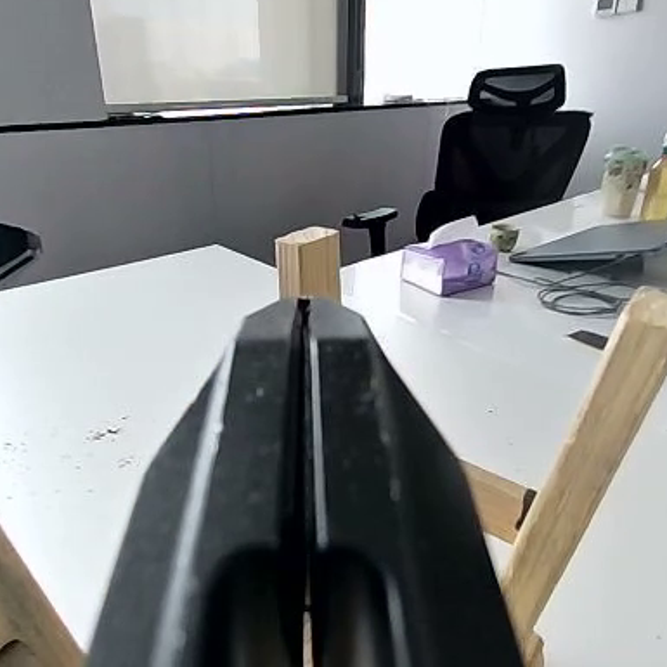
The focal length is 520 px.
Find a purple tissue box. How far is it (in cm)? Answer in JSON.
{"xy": [446, 269], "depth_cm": 75.0}
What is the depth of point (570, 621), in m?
0.310
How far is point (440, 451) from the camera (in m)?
0.066
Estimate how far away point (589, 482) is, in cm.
16.1
